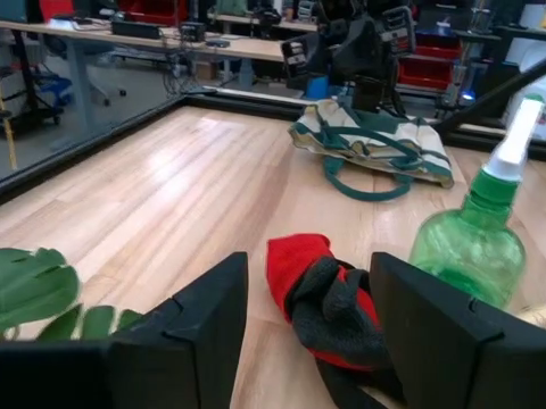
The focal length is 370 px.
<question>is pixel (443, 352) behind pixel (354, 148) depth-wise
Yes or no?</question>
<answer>No</answer>
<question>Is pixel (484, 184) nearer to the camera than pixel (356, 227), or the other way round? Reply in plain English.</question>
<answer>I'd say pixel (484, 184).</answer>
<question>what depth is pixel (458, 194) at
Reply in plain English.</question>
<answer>That's 0.506 metres.</answer>
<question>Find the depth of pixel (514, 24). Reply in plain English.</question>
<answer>3.410 metres.</answer>
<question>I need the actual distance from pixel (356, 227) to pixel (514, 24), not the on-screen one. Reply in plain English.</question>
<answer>Best guess: 4.086 metres.</answer>
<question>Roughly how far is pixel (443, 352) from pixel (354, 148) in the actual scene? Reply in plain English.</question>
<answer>Straight line: 0.452 metres.</answer>
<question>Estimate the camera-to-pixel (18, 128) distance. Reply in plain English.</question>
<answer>About 2.832 metres.</answer>
